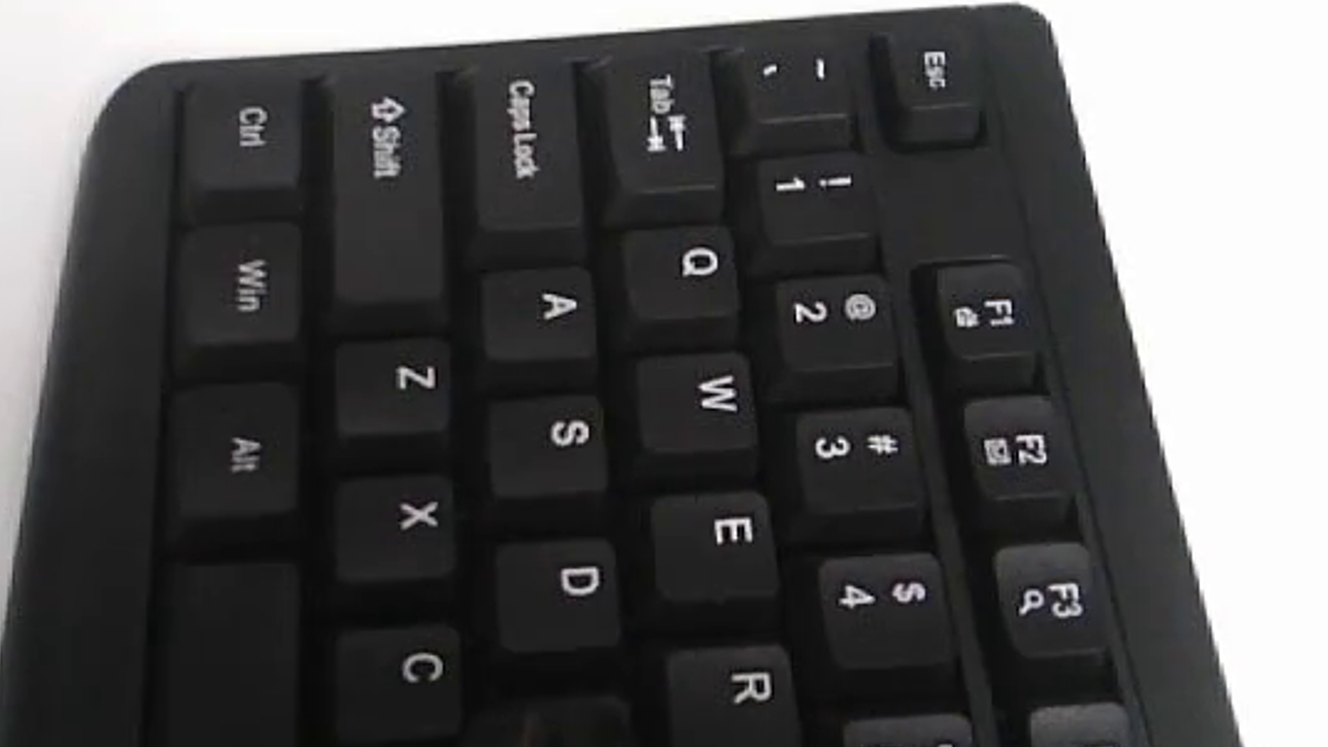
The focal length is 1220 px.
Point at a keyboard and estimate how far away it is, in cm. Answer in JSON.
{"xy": [681, 374], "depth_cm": 15.4}
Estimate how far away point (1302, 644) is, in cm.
15.9
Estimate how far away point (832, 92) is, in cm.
17.0
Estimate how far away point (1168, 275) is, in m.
0.18
